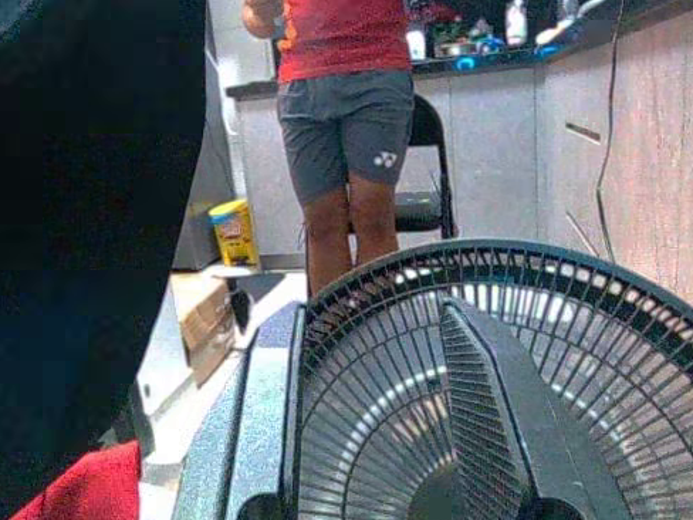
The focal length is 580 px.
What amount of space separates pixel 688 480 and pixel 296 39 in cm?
127.0

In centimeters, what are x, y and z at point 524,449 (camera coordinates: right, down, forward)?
(2.2, 2.4, 7.4)

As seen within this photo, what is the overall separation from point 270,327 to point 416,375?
0.721 ft

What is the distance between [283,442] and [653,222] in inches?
33.99

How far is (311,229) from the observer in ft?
4.663

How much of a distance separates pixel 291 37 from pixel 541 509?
1.418m

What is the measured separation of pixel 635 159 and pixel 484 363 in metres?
0.928

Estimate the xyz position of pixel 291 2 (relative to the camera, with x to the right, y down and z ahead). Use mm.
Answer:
(-130, -612, 1337)

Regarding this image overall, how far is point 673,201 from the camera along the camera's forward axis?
72.9 cm

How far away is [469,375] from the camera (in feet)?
0.316

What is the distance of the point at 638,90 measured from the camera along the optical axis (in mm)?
871

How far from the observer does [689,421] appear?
286mm

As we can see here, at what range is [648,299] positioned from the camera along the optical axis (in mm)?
295

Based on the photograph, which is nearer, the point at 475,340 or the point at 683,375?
the point at 475,340

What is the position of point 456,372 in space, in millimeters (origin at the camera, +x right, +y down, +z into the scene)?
(20, 20, 107)

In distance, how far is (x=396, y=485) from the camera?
0.292 metres

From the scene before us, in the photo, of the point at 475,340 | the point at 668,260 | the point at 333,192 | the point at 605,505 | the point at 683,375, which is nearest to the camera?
the point at 605,505

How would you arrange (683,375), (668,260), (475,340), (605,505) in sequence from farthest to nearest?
(668,260)
(683,375)
(475,340)
(605,505)

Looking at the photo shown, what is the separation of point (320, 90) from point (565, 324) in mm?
1137

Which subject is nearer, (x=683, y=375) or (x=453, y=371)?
(x=453, y=371)

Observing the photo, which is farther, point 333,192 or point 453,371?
point 333,192

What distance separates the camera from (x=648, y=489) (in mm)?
296

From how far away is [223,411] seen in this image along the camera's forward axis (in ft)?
0.259
